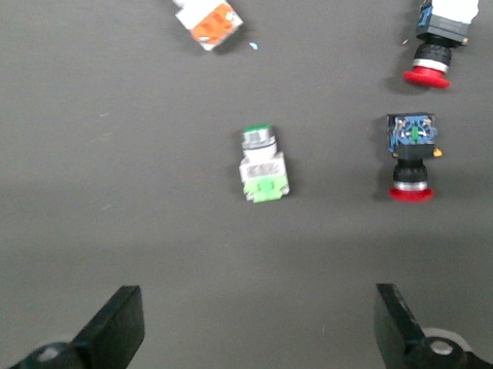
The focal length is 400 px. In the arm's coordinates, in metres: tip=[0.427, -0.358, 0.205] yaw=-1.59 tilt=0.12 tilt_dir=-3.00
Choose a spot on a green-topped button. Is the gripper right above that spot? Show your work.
Green-topped button: pixel (262, 163)
Spot straight below the gripper: (268, 190)
Gap right in the image: about -0.004 m
Gap up in the image: about 0.024 m
Image right, in the arm's axes = (cos(yaw), sin(yaw)) = (cos(-1.59), sin(-1.59)) = (-0.019, -1.000)
Image up, in the arm's axes = (-sin(yaw), cos(yaw)) = (1.000, -0.019)
Move = gap right * image right + gap up * image up = -0.004 * (-0.019, -1.000) + 0.024 * (1.000, -0.019) = (0.024, 0.004) m
Goal = tip + move = (0.427, -0.358) + (0.024, 0.004) = (0.451, -0.354) m
Length of the move = sqrt(0.024^2 + 0.004^2) = 0.024 m
Lined up (within 0.02 m)? 0.024 >= 0.02, so no
